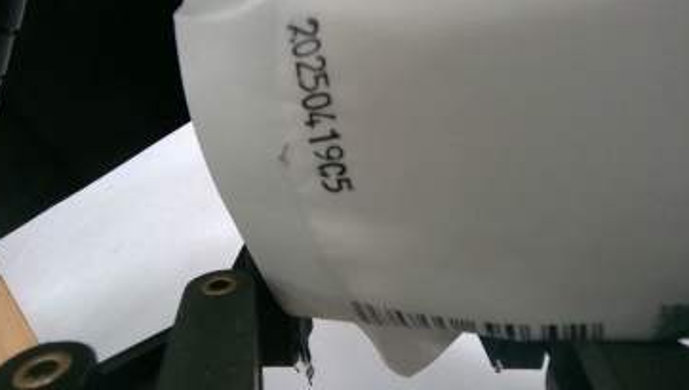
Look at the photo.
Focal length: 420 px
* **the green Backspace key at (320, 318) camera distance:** Not in the image.
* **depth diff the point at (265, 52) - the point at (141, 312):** -0.185 metres.
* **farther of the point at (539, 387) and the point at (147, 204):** The point at (147, 204).
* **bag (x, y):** (480, 136)
